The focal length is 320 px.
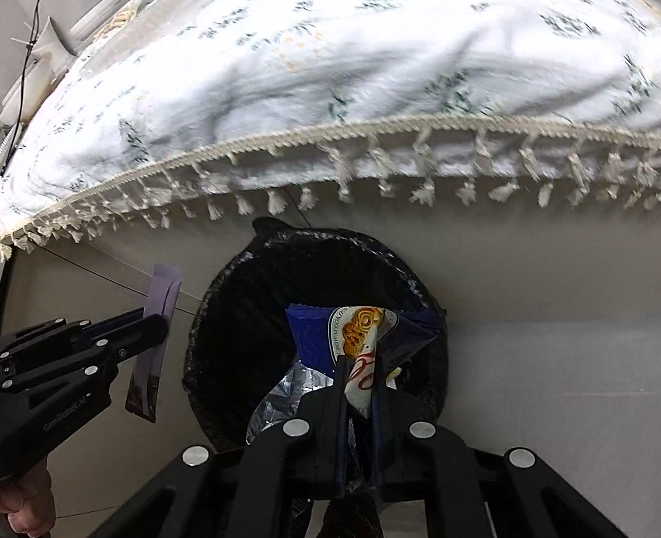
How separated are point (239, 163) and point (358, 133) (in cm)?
8.7

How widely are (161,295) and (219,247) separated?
265mm

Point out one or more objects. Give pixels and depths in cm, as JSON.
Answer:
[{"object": "torn blue snack wrapper", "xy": [354, 337], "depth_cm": 11.9}, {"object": "sachet", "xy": [164, 297], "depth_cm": 18.5}]

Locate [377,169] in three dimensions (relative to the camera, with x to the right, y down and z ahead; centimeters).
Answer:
(2.9, -6.4, 19.8)

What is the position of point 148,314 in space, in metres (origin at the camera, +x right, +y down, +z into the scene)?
(-0.120, 0.028, 0.184)

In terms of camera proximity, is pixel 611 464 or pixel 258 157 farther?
pixel 611 464

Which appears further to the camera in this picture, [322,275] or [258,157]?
[322,275]

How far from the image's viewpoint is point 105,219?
269mm

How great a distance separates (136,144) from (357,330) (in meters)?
0.195

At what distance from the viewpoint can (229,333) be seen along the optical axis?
0.380m

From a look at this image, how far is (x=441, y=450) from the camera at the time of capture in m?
0.063

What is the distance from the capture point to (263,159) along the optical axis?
0.204 meters

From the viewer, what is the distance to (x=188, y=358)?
1.088 feet

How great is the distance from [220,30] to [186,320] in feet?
2.297

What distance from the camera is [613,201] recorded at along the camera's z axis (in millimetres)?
199

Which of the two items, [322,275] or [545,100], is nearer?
[545,100]

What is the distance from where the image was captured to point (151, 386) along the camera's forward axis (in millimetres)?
176

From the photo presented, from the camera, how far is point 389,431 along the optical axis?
7.5 cm
